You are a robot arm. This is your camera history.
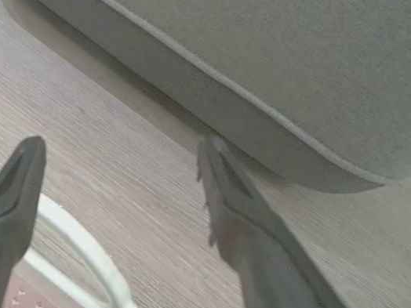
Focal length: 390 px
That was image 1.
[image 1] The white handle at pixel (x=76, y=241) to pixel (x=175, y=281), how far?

23.0 cm

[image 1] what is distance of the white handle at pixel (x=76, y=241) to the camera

16.8 cm

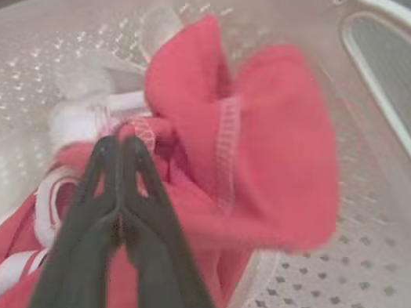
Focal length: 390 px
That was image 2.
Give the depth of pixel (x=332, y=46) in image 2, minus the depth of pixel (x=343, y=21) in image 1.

-12.5 cm

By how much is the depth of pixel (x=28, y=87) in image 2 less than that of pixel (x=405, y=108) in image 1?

15.9 cm

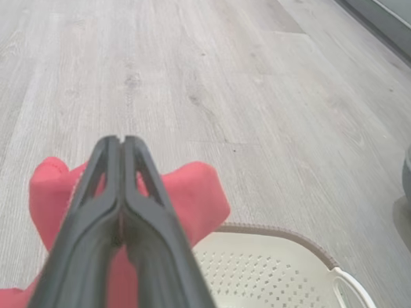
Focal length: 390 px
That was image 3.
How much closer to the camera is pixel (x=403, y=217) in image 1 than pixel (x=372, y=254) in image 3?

13.3 cm

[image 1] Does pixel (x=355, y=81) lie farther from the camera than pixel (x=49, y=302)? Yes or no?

yes

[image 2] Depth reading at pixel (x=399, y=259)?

22.2 cm

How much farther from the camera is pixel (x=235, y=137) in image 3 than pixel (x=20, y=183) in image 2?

67.7 cm

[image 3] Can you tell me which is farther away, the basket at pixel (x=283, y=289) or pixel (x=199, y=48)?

pixel (x=199, y=48)

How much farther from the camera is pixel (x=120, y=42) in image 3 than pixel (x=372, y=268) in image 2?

91.7 cm

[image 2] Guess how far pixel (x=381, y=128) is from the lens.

20.6 cm

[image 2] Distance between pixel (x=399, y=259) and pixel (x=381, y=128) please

6.9 cm

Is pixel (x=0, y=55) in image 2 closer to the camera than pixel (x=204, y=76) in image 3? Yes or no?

yes

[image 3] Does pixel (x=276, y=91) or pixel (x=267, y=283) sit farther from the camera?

pixel (x=276, y=91)

